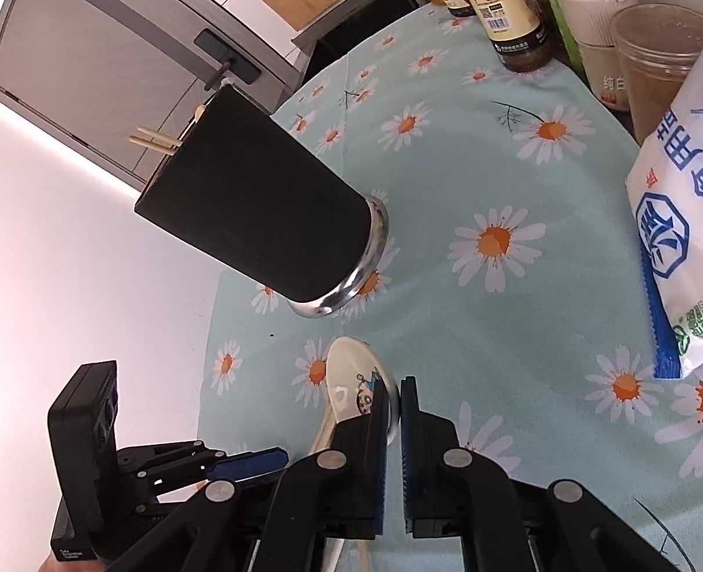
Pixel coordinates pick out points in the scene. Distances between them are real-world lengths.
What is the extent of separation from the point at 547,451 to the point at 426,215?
17.9 cm

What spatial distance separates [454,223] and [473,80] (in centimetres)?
17.7

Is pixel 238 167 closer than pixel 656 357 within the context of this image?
No

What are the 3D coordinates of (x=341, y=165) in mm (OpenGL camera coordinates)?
(-13, 132, -376)

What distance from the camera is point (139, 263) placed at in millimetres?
1409

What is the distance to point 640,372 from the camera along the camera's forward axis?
0.118m

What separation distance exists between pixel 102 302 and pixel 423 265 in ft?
4.810

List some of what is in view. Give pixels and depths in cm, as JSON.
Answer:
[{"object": "white ceramic spoon", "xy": [350, 375], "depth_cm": 13.4}, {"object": "cup", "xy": [273, 213], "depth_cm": 21.9}]

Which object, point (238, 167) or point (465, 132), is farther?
point (465, 132)

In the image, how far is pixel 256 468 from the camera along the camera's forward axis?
0.731 feet

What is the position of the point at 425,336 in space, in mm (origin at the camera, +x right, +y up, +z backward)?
(44, -30, -211)

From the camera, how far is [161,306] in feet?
4.720

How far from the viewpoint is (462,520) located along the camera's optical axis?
62mm

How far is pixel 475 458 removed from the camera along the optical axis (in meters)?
0.074

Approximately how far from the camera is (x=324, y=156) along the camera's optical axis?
16.45 inches

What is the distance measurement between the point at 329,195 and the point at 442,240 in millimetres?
84

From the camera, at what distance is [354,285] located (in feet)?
0.881

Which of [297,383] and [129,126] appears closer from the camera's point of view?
[297,383]
